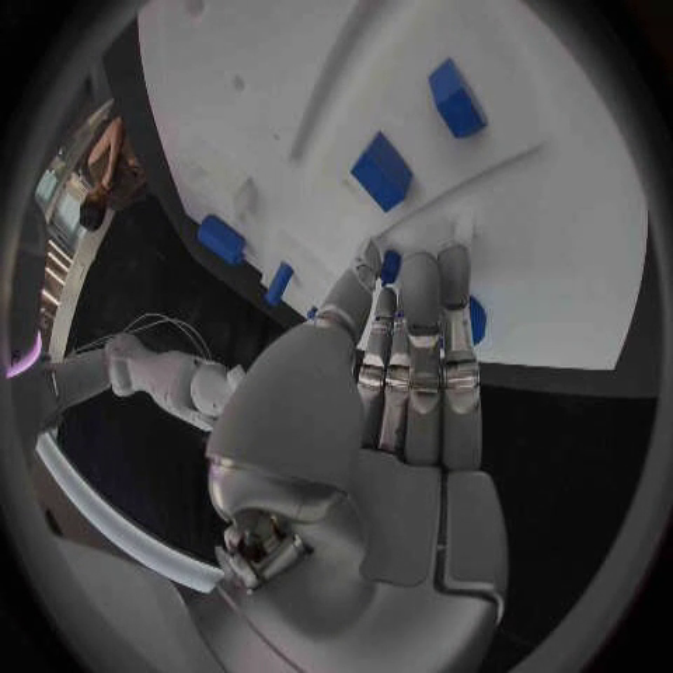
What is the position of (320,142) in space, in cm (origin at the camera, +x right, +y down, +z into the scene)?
(-1.0, -8.0, 7.7)

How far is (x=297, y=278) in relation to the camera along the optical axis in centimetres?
20.3

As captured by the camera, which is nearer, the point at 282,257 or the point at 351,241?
the point at 351,241

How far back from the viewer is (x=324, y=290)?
0.204 meters

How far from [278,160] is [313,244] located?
68 mm

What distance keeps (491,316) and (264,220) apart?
8.21 inches

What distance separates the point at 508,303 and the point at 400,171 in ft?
0.329

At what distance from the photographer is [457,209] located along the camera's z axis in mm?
72

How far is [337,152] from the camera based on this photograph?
0.075 meters

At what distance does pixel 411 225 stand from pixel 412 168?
33mm

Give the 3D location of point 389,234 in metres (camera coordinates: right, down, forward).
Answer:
(0.031, -0.052, 0.110)

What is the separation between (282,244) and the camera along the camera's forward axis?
0.162 m

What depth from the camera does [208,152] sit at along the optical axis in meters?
0.098

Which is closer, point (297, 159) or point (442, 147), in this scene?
point (442, 147)

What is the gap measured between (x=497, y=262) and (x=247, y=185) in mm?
182

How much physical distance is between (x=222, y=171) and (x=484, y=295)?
0.669ft

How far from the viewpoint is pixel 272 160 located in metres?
0.098

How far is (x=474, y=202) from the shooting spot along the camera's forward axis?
0.065 meters

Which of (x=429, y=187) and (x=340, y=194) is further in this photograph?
(x=340, y=194)

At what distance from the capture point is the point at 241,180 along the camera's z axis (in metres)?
0.115

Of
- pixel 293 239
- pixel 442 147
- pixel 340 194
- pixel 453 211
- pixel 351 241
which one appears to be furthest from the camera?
pixel 293 239

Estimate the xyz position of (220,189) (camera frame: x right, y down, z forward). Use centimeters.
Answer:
(-9.1, -9.0, 11.0)

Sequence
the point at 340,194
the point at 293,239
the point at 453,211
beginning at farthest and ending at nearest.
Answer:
the point at 293,239 → the point at 340,194 → the point at 453,211
